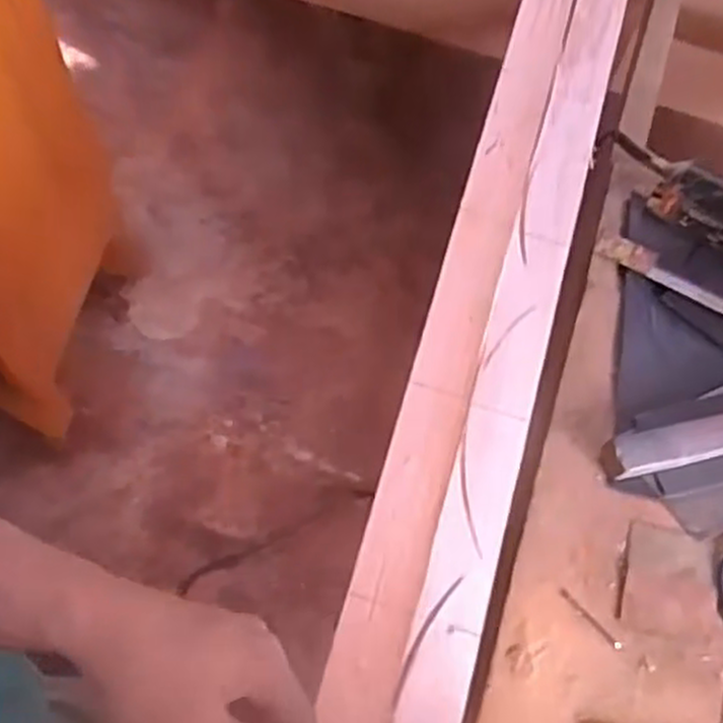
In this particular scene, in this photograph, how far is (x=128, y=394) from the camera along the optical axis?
59.96 inches

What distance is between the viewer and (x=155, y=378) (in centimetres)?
151.8

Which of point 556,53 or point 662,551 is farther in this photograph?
point 556,53

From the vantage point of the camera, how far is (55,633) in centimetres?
35.6

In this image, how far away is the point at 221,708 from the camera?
381 mm

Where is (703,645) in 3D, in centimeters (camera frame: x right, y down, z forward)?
(25.2, 20.9, 58.2)

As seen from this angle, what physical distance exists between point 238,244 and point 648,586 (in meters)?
1.22

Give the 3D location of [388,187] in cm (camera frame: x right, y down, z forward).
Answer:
(6.5, -39.0, 181.3)

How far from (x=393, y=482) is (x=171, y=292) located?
1.11 metres

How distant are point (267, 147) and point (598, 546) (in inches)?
56.86

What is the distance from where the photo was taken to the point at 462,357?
0.59 metres

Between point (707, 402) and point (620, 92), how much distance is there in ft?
1.00

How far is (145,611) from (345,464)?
107.0 cm

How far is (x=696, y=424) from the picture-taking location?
0.62m

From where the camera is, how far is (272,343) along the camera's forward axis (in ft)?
5.11

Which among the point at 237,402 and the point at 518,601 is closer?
the point at 518,601

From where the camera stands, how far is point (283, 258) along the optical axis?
1.67 meters

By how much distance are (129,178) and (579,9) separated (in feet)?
3.90

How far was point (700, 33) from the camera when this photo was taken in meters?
1.68

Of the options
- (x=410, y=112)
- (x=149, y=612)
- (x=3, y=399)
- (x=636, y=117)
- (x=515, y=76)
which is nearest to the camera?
(x=149, y=612)

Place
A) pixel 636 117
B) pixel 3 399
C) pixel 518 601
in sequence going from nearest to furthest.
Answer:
pixel 518 601 → pixel 636 117 → pixel 3 399

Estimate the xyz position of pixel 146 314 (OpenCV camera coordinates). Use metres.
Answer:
(-0.411, -0.088, 1.578)

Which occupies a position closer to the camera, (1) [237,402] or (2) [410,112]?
(1) [237,402]
